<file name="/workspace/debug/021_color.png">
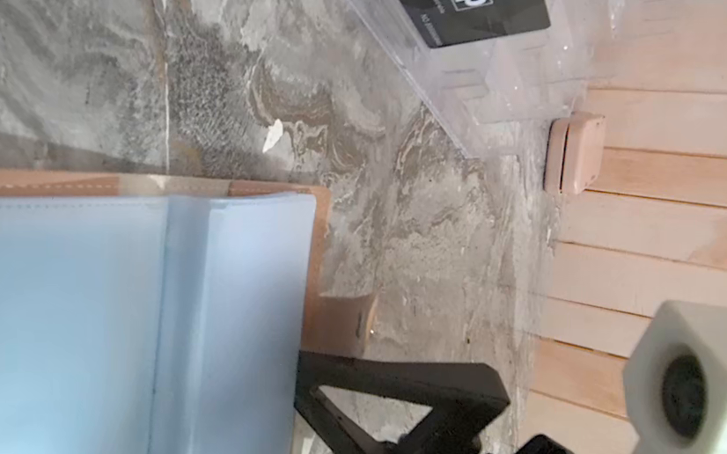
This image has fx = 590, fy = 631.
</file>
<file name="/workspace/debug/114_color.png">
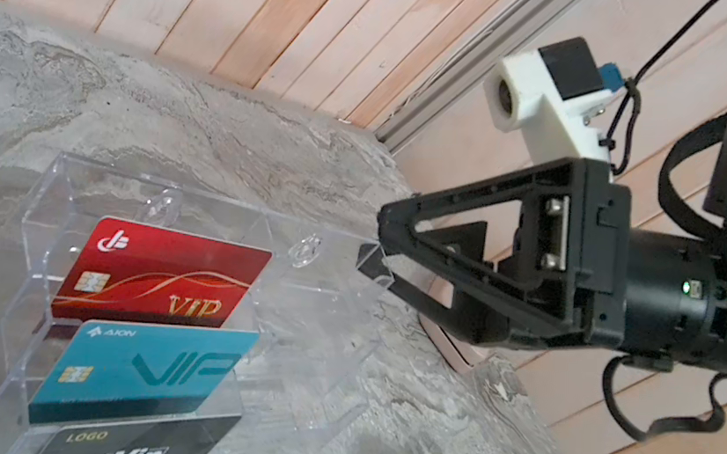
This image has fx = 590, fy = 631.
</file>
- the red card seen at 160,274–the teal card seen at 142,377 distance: 1.5 inches
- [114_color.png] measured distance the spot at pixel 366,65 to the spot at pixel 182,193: 14.2 inches
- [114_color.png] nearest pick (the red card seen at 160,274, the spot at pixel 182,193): the red card seen at 160,274
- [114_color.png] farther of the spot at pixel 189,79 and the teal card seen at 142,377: the spot at pixel 189,79
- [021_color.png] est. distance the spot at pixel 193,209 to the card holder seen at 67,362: 1.9 inches
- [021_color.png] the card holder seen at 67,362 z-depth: 4.7 inches
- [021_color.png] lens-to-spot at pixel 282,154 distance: 7.8 inches
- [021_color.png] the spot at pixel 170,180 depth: 5.9 inches
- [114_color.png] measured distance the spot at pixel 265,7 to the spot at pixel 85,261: 15.2 inches
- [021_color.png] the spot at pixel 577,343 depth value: 31.1 inches
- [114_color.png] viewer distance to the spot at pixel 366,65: 26.8 inches
